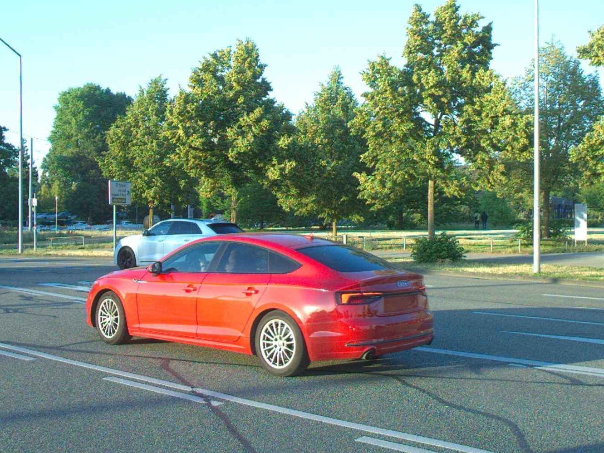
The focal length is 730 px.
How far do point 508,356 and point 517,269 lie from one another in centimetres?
1566

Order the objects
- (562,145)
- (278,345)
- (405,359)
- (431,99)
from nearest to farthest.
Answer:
(405,359) → (278,345) → (431,99) → (562,145)

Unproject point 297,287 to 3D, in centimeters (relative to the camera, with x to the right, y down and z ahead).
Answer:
(-5, 57, 726)

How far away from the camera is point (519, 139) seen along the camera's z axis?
977 inches

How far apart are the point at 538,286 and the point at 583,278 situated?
6.99 feet

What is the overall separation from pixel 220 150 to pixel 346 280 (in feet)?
85.2

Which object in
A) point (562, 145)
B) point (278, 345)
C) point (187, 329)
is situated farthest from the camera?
point (562, 145)

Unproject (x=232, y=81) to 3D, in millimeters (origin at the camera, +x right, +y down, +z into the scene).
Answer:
(-3109, -6123, 32429)

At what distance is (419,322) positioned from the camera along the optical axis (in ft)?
22.6

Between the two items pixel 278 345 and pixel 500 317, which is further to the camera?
pixel 500 317

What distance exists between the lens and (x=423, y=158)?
25.6m

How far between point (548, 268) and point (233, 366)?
1888cm

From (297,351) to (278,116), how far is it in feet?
87.9

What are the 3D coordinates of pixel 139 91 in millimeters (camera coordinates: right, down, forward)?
(-9934, -7910, 44574)

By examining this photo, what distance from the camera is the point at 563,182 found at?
3327cm

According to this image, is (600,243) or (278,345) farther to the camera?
(600,243)

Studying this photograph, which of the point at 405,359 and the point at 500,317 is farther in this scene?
the point at 500,317

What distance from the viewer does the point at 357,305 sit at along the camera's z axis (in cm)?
687

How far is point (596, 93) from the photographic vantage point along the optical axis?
31.4 m

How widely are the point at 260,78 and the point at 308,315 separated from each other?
27.2 meters

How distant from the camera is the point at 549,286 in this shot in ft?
62.2

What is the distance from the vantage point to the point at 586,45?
21505 mm

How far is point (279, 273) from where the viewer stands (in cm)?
750
